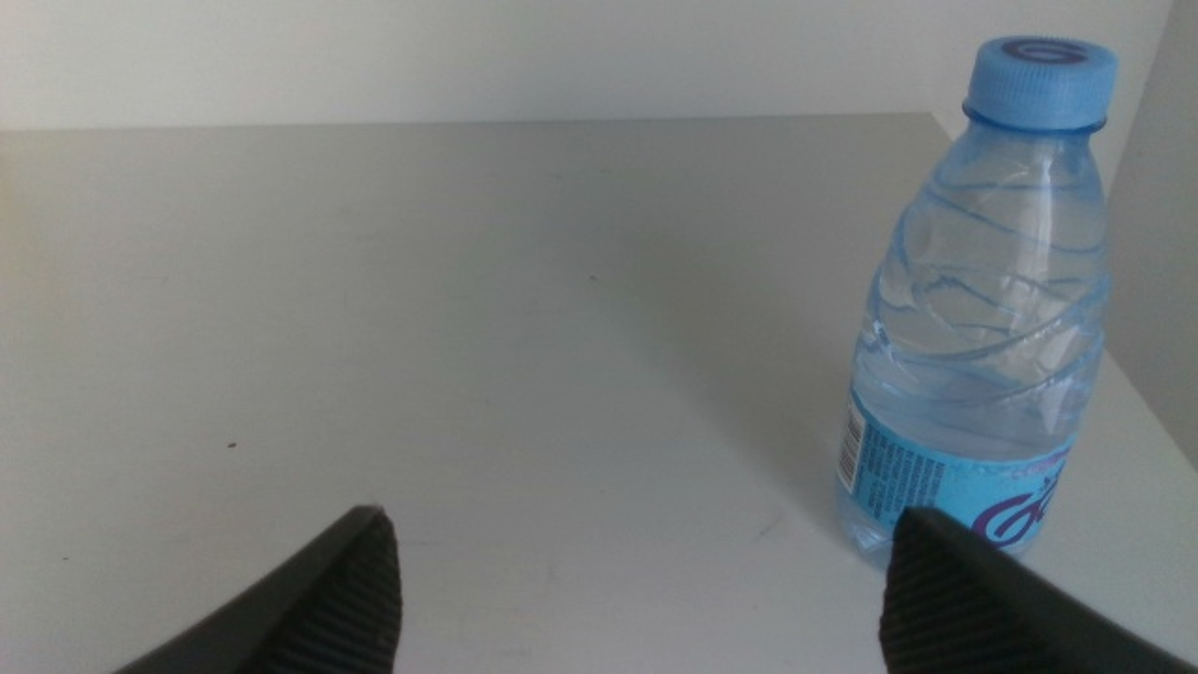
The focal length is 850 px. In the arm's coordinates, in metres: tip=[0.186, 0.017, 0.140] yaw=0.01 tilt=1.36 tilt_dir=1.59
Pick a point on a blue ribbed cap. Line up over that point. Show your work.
Blue ribbed cap: at (1041, 85)
Where the gripper would land: below the picture
Gap right in the picture ≈ 0.094 m
Gap up in the picture ≈ 0.110 m
Picture right, in the arm's axes = (cos(yaw), sin(yaw)) = (cos(0.01), sin(0.01)) = (1.000, 0.010)
Picture up, in the arm's axes = (-sin(yaw), cos(yaw)) = (-0.010, 1.000)
Move = gap right * picture right + gap up * picture up = 0.094 * (1.000, 0.010) + 0.110 * (-0.010, 1.000) = (0.093, 0.111) m
New position = tip + move = (0.186, 0.017) + (0.093, 0.111) = (0.279, 0.128) m
Length of the move = sqrt(0.093^2 + 0.111^2) = 0.145 m
Already lined up (within 0.02 m)? 0.145 >= 0.02, so no
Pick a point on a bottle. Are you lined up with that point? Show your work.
Bottle: at (979, 343)
Where the gripper would land: below the picture
Gap right in the picture ≈ 0.091 m
Gap up in the picture ≈ 0.102 m
Picture right, in the arm's axes = (cos(yaw), sin(yaw)) = (cos(0.01), sin(0.01)) = (1.000, 0.010)
Picture up, in the arm's axes = (-sin(yaw), cos(yaw)) = (-0.010, 1.000)
Move = gap right * picture right + gap up * picture up = 0.091 * (1.000, 0.010) + 0.102 * (-0.010, 1.000) = (0.090, 0.103) m
New position = tip + move = (0.186, 0.017) + (0.090, 0.103) = (0.276, 0.120) m
Length of the move = sqrt(0.090^2 + 0.103^2) = 0.137 m
Lined up (within 0.02 m)? 0.137 >= 0.02, so no
